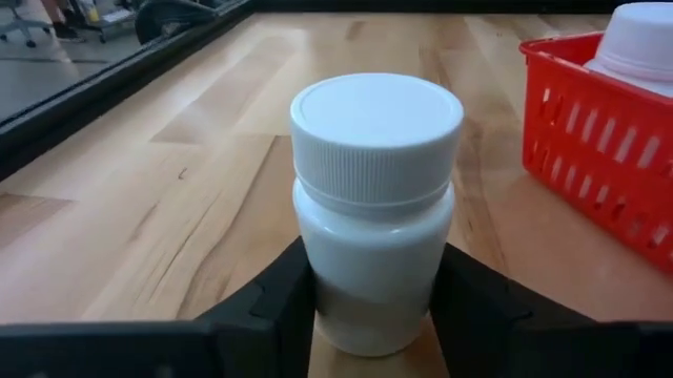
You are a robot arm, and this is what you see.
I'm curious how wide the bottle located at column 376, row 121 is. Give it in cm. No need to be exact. 3 cm.
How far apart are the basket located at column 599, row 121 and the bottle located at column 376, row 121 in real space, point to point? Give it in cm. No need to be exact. 10 cm.
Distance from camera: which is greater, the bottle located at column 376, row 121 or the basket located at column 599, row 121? The basket.
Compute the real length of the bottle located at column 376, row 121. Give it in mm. 74 mm.
